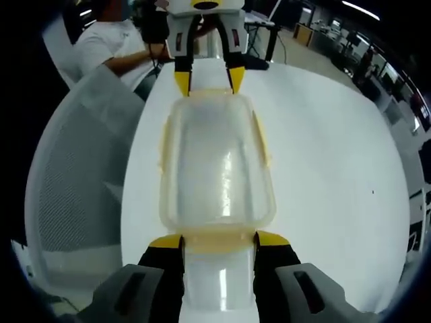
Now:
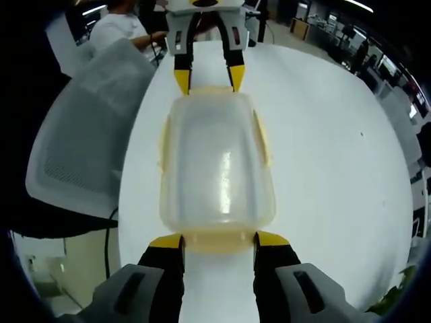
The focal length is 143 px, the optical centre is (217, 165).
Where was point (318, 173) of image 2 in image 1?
[320, 258]
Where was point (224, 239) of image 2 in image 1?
moved
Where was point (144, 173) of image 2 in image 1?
hidden
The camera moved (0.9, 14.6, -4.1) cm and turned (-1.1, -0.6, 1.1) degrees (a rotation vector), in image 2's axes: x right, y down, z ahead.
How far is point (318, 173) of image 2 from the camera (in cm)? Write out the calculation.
In image 1: (320, 258)
Lens distortion: too large to triangulate
Depth ~ 20.8 cm
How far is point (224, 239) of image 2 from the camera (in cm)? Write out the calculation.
In image 1: it moved, so can't triangulate
Depth ~ 11.9 cm
